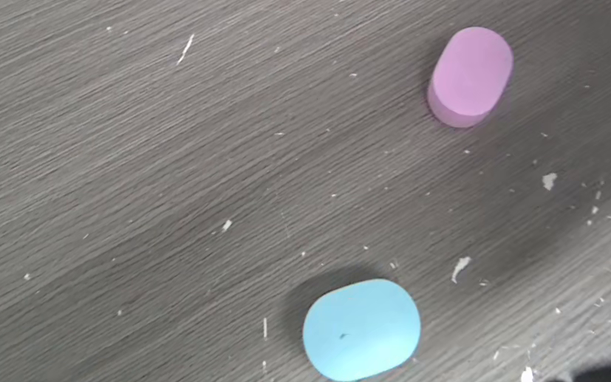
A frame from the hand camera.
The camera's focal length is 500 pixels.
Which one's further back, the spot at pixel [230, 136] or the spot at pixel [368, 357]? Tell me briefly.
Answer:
I think the spot at pixel [230, 136].
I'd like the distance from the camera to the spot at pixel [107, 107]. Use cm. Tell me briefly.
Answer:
30.9 centimetres or so.
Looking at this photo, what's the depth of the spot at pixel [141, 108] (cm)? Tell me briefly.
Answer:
It's about 31.0 centimetres away.
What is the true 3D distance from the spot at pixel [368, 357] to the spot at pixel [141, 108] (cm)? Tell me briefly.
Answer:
roughly 19.3 centimetres
